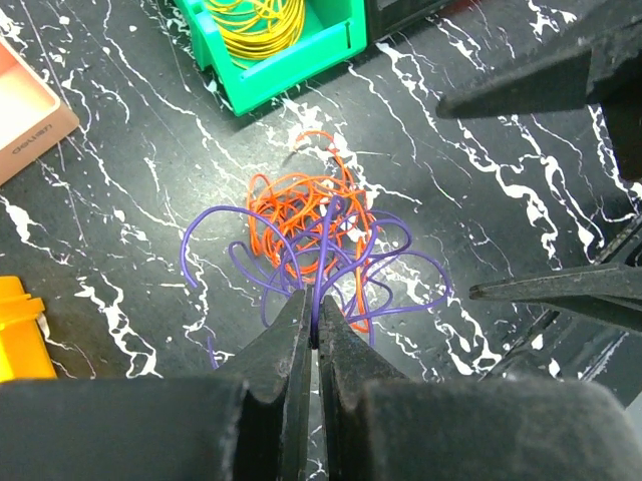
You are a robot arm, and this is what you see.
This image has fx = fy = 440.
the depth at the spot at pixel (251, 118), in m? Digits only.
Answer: 0.353
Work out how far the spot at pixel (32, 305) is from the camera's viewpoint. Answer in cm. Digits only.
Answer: 29.6
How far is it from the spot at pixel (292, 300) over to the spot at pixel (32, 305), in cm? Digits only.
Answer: 25.7
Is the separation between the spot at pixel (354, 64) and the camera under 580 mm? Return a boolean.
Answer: True
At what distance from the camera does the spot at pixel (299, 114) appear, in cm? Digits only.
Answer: 36.2
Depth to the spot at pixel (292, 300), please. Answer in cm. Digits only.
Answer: 12.6
